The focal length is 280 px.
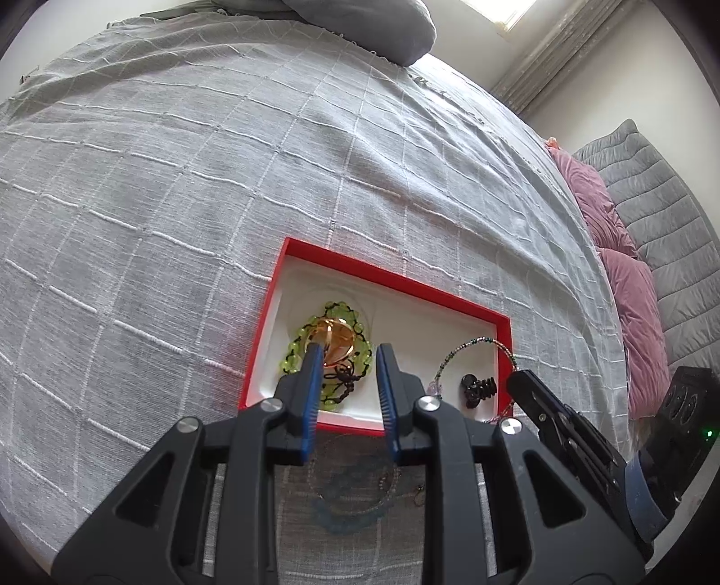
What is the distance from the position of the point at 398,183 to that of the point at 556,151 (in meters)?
1.409

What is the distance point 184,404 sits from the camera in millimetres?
133

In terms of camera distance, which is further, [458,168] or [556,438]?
[458,168]

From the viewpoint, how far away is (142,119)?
0.638ft

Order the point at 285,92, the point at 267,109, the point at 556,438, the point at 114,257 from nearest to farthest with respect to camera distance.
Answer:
the point at 556,438, the point at 114,257, the point at 267,109, the point at 285,92

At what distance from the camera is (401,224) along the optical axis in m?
0.270

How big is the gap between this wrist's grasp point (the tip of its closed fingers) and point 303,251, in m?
0.062

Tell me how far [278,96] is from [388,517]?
44.9 cm

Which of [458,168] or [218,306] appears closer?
[218,306]

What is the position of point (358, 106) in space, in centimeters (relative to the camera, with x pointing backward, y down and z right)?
(-35.0, -26.0, 1.5)

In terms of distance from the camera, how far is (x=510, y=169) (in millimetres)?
537

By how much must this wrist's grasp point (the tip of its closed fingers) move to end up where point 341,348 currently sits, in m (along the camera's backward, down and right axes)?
(-0.016, 0.000, -0.003)

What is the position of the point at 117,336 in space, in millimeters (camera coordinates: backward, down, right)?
(-129, 34, -147)

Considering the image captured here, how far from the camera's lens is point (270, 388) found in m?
0.125

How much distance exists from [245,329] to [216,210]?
9.7 centimetres

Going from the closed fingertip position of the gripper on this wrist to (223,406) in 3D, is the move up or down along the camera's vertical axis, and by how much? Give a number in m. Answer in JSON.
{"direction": "down", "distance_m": 0.039}

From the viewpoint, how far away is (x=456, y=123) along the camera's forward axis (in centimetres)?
49.8

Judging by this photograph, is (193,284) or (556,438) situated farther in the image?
(193,284)

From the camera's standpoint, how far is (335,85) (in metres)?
0.359

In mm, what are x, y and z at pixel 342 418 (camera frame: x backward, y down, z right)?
(-126, 67, -3)

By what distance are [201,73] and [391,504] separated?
0.514m

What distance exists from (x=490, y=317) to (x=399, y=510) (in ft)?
0.542

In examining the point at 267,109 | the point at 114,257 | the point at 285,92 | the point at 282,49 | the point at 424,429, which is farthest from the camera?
the point at 282,49

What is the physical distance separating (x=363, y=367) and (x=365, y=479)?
0.088 m

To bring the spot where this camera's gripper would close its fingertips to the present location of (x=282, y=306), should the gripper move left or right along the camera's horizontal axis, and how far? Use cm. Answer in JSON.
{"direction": "left", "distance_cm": 3.5}

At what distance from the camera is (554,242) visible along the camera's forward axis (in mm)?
455

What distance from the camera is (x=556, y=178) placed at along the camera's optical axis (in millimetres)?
829
